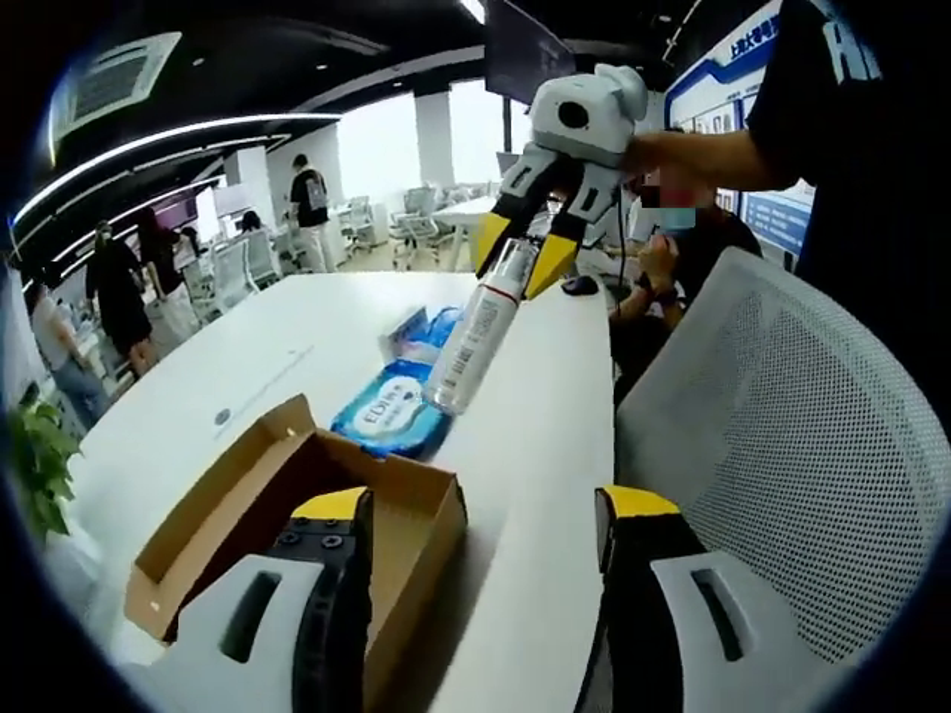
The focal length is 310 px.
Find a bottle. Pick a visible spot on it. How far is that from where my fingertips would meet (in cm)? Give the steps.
Where the fingertips would meet: pixel (480, 474), depth ≈ 12.4 cm
Bottle: pixel (461, 367), depth ≈ 18.7 cm
Ahead = object depth − fingertip depth = 18.7 − 12.4 = 6.3 cm
Right of the fingertips ≈ -1.3 cm
Down from the fingertips ≈ -4.2 cm
Total distance = √(ahead² + right² + down²) = √(6.3² + (-1.3)² + (-4.2)²) = 7.7 cm
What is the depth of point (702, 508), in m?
0.189
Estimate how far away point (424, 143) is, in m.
4.422
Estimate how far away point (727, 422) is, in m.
0.206
